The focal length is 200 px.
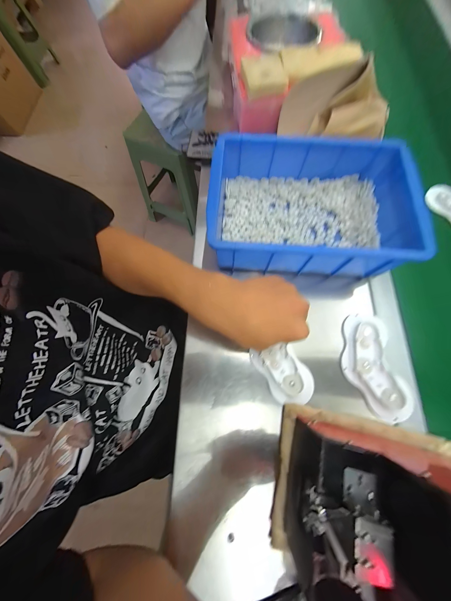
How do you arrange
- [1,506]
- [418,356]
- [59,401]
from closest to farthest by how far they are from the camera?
1. [1,506]
2. [59,401]
3. [418,356]

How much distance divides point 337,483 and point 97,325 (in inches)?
13.26

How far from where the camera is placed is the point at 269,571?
10.16 inches

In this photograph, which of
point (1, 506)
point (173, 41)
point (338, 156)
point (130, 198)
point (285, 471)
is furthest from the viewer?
point (130, 198)

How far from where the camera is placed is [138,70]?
599 mm

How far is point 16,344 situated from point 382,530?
1.106 ft

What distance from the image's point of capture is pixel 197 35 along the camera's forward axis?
58.4cm

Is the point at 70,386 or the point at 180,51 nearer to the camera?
the point at 70,386

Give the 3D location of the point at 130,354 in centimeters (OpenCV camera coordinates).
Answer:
(-15.7, 8.9, 32.5)

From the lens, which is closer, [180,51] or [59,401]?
[59,401]

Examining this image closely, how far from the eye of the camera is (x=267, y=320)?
0.202 metres

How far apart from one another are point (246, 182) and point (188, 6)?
44.9 cm

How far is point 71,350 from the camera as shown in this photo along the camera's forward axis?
223 mm

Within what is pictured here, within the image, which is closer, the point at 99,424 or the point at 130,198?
the point at 99,424

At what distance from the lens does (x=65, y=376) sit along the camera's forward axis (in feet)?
0.704

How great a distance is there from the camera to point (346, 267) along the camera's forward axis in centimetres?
30.0

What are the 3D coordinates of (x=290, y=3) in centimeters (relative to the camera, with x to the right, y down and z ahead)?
(16.7, -76.4, 50.9)

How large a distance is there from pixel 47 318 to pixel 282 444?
31.3 centimetres

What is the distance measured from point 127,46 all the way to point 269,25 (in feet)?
1.124

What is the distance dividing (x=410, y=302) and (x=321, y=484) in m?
0.549

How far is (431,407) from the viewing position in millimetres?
443

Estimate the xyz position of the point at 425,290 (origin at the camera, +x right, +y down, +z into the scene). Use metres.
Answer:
(0.502, -0.026, 0.498)

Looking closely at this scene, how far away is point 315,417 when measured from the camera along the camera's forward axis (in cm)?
25.9
